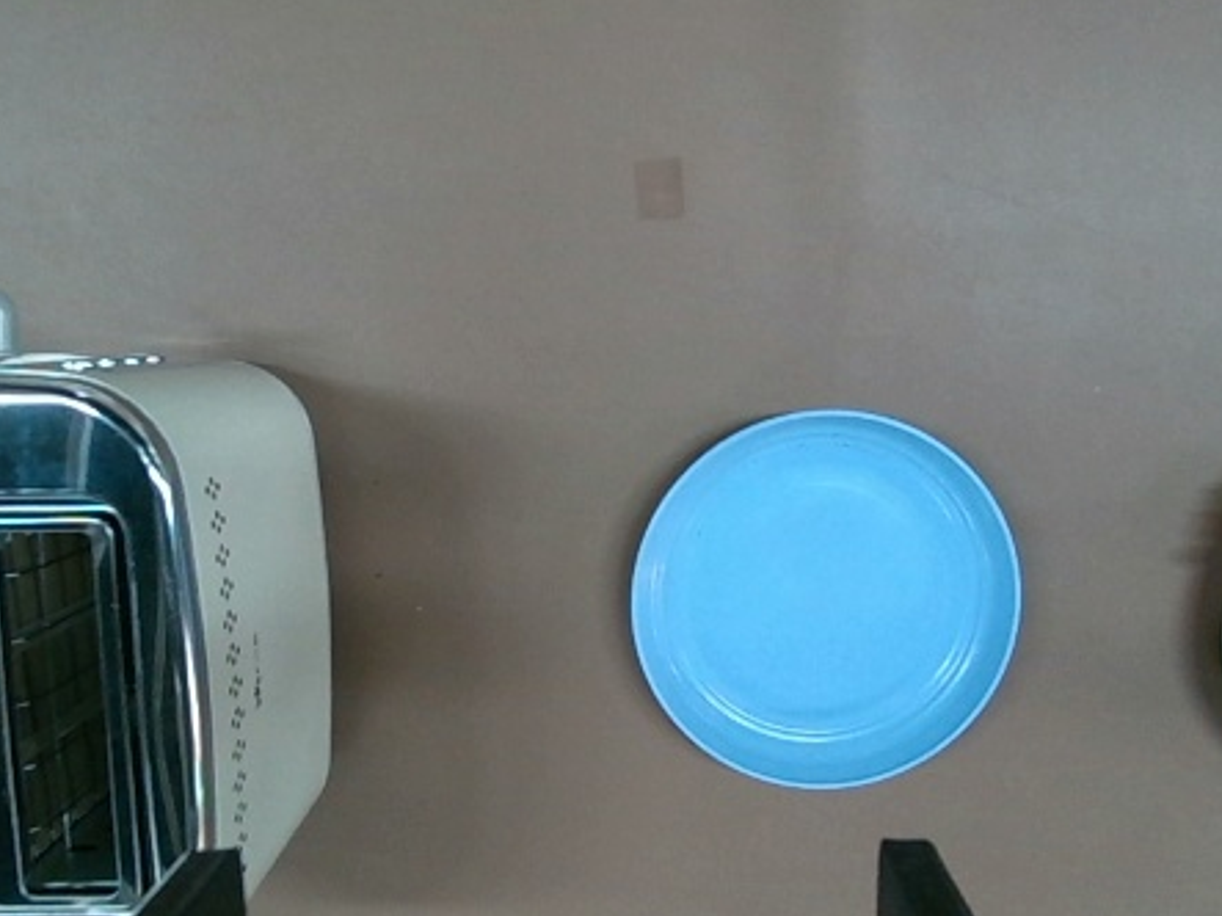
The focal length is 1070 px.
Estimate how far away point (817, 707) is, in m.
0.564
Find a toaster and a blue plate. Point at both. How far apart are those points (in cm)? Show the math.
Toaster: at (111, 514), depth ≈ 37.5 cm
Blue plate: at (828, 569), depth ≈ 55.6 cm
Gap across the image ≈ 28.7 cm
Depth gap = 55.6 − 37.5 = 18.1 cm
Total distance = √(gap across the image² + depth gap²) = √(28.7² + 18.1²) = 33.9 cm
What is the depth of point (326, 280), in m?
0.541
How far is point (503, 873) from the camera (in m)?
0.585
